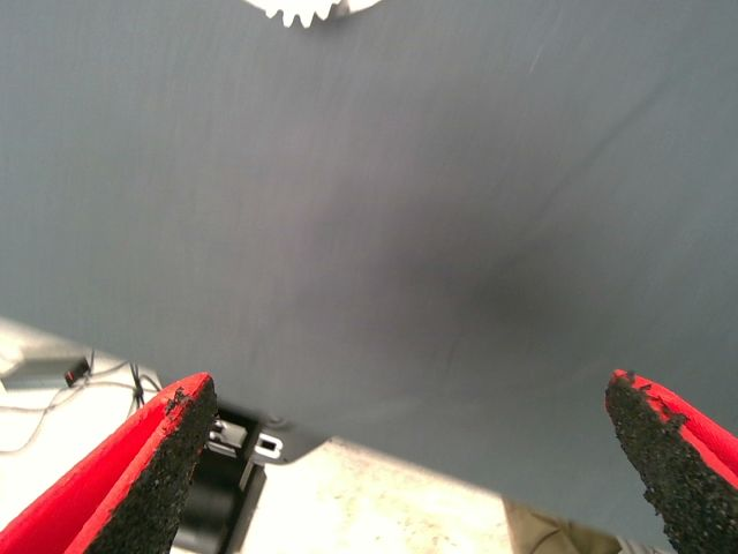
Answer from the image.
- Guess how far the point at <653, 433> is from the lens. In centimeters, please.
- 8.2 centimeters
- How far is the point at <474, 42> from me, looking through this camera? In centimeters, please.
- 21.6 centimeters
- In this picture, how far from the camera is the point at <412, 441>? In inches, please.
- 11.9 inches
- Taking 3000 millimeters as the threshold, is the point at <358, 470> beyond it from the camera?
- nope
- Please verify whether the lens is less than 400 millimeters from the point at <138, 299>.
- yep
